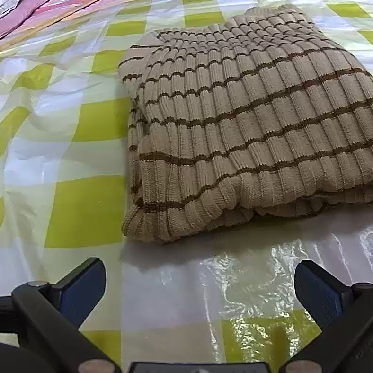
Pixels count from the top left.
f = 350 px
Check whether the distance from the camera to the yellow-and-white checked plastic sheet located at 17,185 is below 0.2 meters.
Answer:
nope
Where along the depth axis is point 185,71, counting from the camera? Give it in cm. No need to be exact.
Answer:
about 26 centimeters
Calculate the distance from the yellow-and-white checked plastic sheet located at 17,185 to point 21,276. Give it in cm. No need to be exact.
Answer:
about 8 centimeters
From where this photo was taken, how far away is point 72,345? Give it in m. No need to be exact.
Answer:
about 0.07 meters
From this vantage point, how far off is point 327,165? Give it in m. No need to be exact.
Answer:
about 0.19 meters
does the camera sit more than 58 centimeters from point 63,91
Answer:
nope
